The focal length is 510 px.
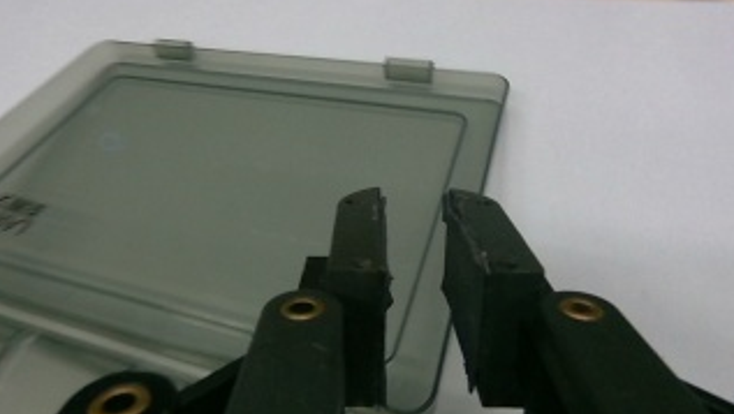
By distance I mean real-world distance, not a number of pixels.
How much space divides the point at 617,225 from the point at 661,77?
73mm

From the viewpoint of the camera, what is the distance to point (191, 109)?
0.225 metres

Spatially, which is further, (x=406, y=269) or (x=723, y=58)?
(x=723, y=58)

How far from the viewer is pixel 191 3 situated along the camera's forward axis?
0.277m

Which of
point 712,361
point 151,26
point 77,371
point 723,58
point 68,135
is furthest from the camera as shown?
point 151,26

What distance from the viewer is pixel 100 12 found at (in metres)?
0.286

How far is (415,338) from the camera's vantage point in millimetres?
148

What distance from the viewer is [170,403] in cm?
6.0

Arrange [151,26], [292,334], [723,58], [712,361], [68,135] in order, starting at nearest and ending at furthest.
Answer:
[292,334] → [712,361] → [723,58] → [68,135] → [151,26]

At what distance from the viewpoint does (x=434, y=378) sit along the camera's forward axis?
0.471ft

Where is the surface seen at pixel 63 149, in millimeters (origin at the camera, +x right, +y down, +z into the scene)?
(-137, -26, 227)

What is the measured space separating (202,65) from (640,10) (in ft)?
0.657

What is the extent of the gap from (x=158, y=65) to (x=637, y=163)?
21.6 centimetres

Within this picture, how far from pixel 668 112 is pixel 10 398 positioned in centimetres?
24.8

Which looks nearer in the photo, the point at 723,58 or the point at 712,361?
the point at 712,361

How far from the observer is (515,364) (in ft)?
0.248

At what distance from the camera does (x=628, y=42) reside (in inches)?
8.17

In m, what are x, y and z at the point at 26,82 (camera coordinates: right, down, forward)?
(-0.176, -0.065, 0.260)

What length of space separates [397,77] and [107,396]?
176 mm

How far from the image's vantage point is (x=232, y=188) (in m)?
0.196

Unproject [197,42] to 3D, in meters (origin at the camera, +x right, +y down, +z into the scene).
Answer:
(-0.086, -0.084, 0.256)

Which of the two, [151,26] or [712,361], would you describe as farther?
[151,26]

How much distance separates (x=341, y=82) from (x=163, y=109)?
82 millimetres
